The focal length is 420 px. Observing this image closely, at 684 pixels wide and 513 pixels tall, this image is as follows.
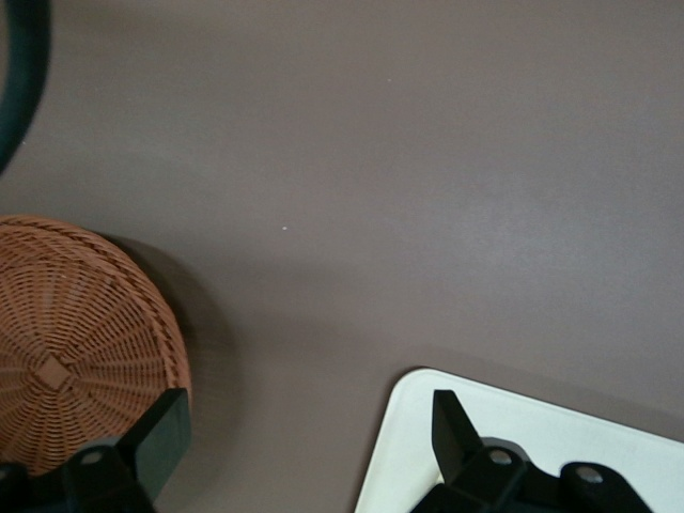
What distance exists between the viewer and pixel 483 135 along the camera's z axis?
37.6 centimetres

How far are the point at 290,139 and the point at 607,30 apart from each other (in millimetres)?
299

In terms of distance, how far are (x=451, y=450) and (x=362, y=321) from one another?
269mm

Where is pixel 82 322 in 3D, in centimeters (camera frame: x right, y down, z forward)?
(-24.6, 5.6, 38.7)

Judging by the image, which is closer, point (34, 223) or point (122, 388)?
point (34, 223)

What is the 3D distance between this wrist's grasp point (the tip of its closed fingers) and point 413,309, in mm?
236

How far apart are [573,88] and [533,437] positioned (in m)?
0.322

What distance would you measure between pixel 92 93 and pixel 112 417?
308 mm

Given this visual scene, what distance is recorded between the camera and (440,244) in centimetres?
38.2

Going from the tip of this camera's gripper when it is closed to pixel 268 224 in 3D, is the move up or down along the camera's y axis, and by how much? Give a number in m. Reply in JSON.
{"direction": "up", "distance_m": 0.087}

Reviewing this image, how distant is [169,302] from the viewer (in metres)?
0.397

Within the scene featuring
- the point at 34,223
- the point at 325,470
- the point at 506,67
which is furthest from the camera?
the point at 325,470

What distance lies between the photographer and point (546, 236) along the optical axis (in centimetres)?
37.7

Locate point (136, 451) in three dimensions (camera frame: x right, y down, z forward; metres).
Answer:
(-0.057, 0.052, 0.112)

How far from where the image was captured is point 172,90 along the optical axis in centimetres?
38.8

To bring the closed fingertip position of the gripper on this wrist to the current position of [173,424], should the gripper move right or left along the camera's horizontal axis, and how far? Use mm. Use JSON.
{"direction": "left", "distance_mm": 44}

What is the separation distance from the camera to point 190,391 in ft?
1.142

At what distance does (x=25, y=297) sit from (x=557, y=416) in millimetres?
512

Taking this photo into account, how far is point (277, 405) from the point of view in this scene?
1.306ft

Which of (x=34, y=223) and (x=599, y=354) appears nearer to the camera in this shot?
(x=34, y=223)

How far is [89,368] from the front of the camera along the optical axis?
0.388 meters

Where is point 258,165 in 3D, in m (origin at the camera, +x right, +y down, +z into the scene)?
(-0.081, -0.091, 0.387)

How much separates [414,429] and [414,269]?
15.0cm

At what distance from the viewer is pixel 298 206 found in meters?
0.387

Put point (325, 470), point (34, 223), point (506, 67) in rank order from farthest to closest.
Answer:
point (325, 470) > point (506, 67) > point (34, 223)

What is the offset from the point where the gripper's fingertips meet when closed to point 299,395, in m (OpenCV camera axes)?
(-0.031, 0.076, 0.233)
